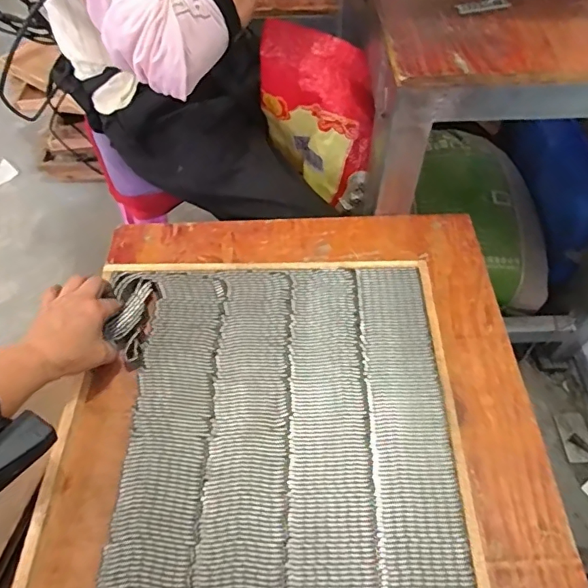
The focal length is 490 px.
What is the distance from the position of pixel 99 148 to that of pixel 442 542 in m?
0.77

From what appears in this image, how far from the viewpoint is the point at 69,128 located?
1.29 m

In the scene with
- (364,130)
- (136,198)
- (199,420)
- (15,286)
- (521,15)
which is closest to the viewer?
(199,420)

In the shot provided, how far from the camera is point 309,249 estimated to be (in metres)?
0.66

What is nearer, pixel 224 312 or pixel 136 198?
pixel 224 312

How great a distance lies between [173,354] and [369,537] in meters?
0.27

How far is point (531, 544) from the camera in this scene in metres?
0.46

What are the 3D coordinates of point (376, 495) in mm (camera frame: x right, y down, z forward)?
(76, 184, 457)

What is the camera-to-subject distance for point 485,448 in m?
0.51

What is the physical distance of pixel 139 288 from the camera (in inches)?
23.26

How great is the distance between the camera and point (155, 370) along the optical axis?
52.7cm

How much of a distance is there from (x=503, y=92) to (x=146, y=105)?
0.49 m

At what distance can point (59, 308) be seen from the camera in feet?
1.61

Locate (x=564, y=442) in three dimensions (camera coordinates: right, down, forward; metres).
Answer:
(0.568, 0.310, 1.039)

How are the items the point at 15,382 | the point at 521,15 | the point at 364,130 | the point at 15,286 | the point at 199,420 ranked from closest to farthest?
the point at 15,382
the point at 199,420
the point at 521,15
the point at 364,130
the point at 15,286

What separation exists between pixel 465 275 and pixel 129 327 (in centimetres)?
42.0

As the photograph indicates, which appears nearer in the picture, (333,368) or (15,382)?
(15,382)

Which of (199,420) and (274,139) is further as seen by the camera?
(274,139)

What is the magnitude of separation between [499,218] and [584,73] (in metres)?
0.50

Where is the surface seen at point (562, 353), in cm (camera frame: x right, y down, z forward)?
(59.6, 13.0, 108.8)

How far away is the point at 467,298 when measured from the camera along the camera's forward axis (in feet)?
1.98

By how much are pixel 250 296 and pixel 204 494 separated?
22.0 centimetres

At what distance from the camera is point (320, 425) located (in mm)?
496
